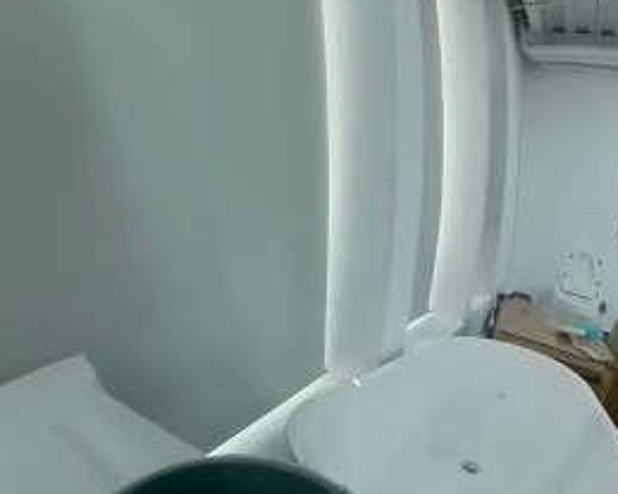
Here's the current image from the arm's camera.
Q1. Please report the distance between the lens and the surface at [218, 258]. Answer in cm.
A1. around 71.6 cm

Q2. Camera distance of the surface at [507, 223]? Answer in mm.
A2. around 3034 mm

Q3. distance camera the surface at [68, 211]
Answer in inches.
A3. around 18.3 in

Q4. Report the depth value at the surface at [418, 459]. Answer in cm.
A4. around 71.8 cm

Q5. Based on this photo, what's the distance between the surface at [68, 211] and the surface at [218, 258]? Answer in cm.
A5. around 31.0 cm

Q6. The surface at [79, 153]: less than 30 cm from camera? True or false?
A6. false

